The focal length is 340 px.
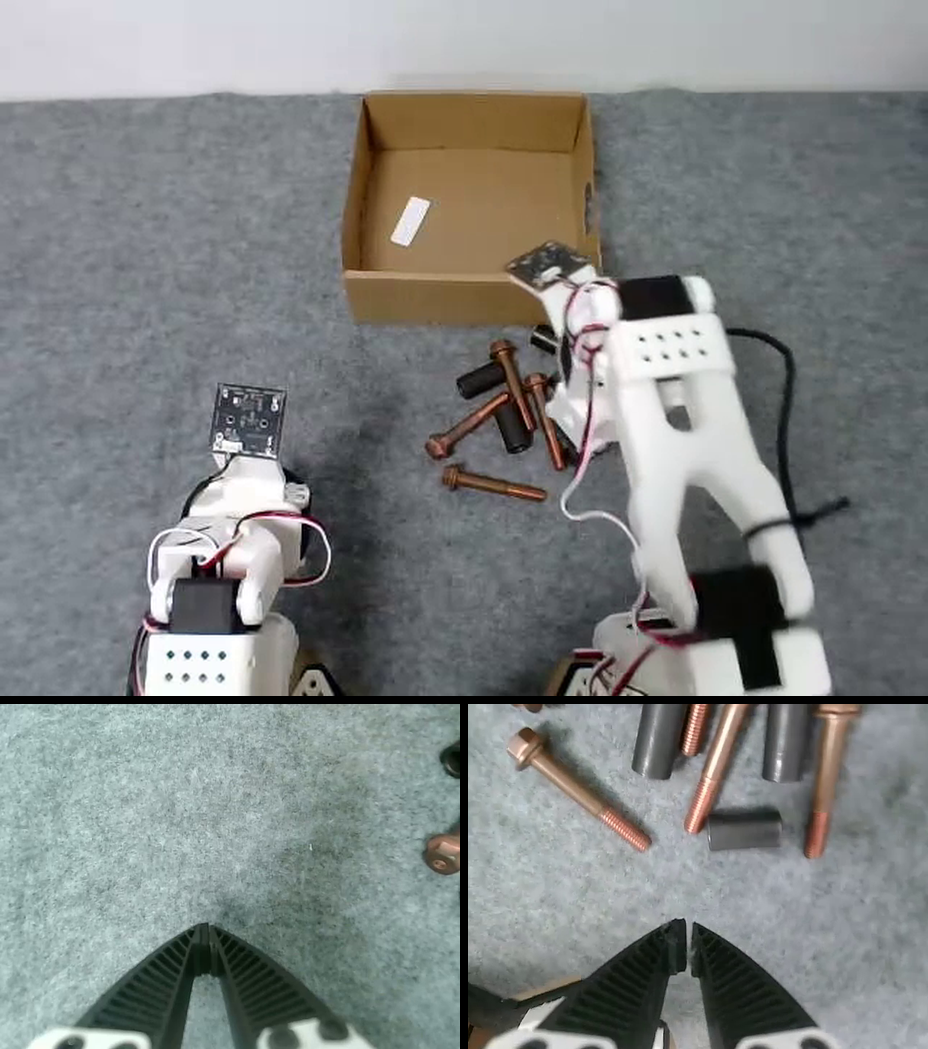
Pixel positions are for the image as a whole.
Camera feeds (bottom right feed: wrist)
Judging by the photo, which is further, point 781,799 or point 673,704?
point 781,799

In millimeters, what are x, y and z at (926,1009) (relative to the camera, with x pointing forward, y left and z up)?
(226, -153, -89)

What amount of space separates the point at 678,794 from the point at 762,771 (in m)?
0.041

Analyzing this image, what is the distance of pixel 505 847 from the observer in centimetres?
19.0

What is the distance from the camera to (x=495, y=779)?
17.3 cm

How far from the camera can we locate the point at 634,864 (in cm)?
19.0

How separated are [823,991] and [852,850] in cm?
10.1

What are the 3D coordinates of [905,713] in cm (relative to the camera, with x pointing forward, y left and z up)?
(14.5, -9.0, 7.0)

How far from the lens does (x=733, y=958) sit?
0.364 ft

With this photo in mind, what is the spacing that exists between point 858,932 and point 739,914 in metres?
0.071

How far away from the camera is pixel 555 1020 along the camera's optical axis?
0.084 metres

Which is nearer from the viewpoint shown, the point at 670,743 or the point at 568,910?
the point at 670,743

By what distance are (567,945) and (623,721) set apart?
5.48 inches

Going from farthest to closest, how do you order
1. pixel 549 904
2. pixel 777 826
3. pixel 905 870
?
pixel 549 904
pixel 905 870
pixel 777 826

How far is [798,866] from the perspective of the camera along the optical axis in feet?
0.598

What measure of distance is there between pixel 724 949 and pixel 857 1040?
191mm

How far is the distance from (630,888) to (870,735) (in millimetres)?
142

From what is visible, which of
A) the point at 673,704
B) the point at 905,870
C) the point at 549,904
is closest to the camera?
the point at 673,704

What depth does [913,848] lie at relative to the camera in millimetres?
173

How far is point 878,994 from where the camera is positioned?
0.222 m

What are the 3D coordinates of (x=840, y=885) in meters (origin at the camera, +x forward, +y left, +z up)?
(0.186, -0.078, -0.005)

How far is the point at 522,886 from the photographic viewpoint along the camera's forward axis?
201 mm
